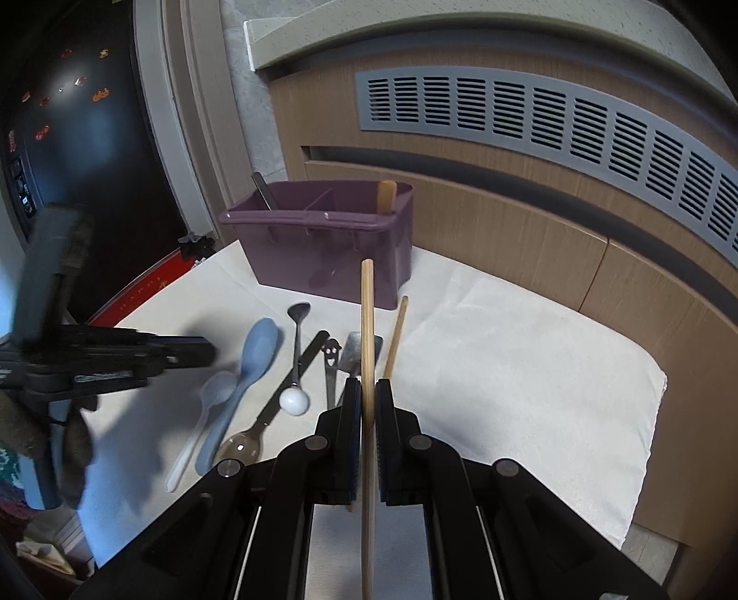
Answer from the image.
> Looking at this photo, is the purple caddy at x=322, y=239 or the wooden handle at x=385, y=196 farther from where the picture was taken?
purple caddy
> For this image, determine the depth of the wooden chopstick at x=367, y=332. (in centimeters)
12.8
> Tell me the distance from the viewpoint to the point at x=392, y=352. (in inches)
9.5
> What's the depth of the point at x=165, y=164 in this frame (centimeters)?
115.6
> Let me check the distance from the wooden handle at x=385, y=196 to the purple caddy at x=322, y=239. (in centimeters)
7.7
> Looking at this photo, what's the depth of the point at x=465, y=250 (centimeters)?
31.9
